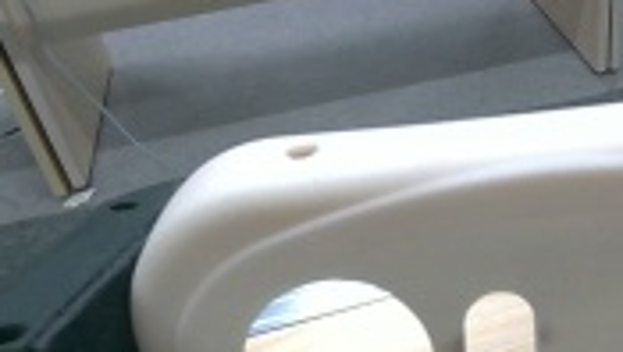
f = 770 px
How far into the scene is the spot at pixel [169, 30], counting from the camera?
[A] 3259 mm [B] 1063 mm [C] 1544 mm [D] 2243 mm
D

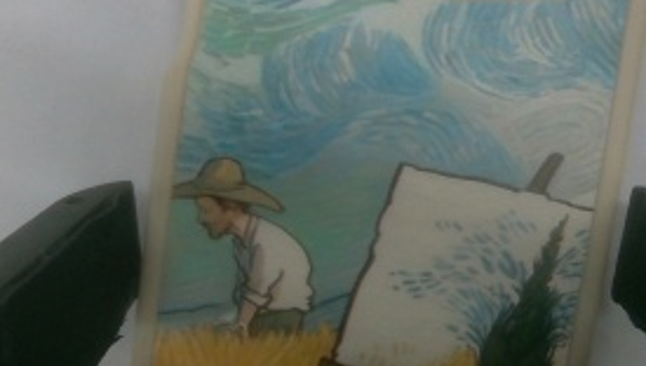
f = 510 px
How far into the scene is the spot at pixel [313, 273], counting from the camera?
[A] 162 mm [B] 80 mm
B

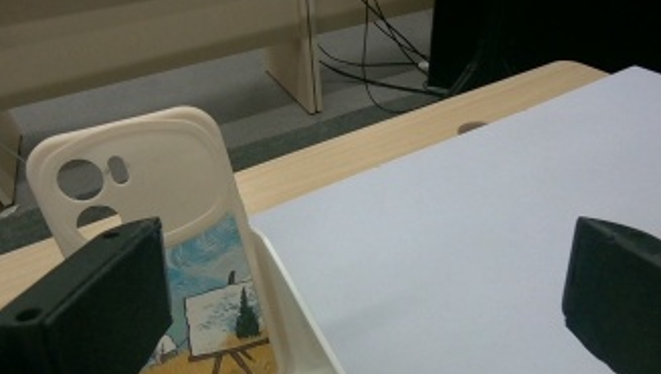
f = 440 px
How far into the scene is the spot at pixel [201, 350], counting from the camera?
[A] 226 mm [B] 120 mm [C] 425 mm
A

